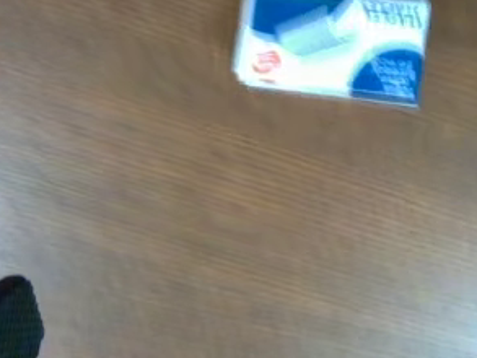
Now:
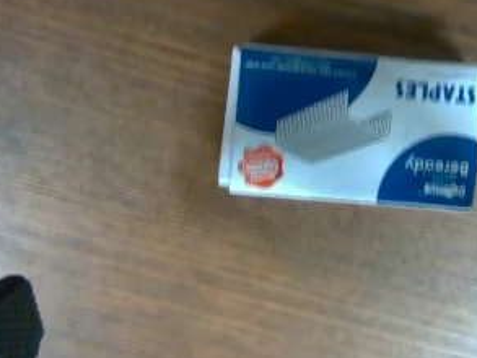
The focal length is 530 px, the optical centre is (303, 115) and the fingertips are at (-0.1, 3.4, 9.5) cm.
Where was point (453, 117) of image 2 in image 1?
[405, 31]
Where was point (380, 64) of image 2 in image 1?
out of view
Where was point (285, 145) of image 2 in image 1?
[283, 45]
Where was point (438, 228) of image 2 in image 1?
[396, 123]
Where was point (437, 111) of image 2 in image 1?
[393, 25]
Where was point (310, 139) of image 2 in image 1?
[300, 41]
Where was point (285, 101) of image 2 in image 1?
[283, 13]
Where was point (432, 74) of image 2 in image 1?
out of view
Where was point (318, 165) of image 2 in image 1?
[307, 60]
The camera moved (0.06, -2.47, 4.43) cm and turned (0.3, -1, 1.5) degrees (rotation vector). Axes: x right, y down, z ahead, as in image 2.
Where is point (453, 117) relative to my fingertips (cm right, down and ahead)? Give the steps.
Same point in image 1: (405, 31)
Lens distortion: small
Corrected for the turn = (405, 31) rotated by (-0.3, 1, -1.5) degrees = (412, 31)
Disparity in y = 31 - 117 = -86 px
Pixels from centre = 31 - 115 = -84 px
Depth = (focal length × move down - pixels from centre × move ahead) / disparity = (530 × (-2.47) - (-84) × 4.43) / (-86) = (-1309.1 - (-372.12)) / (-86) = -936.98 / (-86) = 10.9 cm
Right of the camera = (x - centre x) × depth / focal length = (453 - 303) × 10.9 / 530 = 3.1 cm
Down from the camera = (y - centre y) × depth / focal length = (117 - 115) × 10.9 / 530 = 0.0 cm
Offset = (right, down, depth) - fingertips = (3.1, 0.0, 10.9) - (-0.1, 3.4, 9.5) = (3.2, -3.4, 1.4) cm
Between the fingers? no
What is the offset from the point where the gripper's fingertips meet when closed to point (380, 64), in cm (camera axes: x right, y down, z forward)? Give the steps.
Same point in image 1: out of view, so can't triangulate
Depth by eye ≈ 10.7 cm
Right of the camera = (x - centre x) × depth / focal length = (380 - 303) × 10.7 / 530 = 1.6 cm
Down from the camera = (y - centre y) × depth / focal length = (64 - 115) × 10.7 / 530 = -1.0 cm
Offset = (right, down, depth) - fingertips = (1.6, -1.0, 10.7) - (-0.1, 3.4, 9.5) = (1.7, -4.4, 1.2) cm
Between the fingers? no
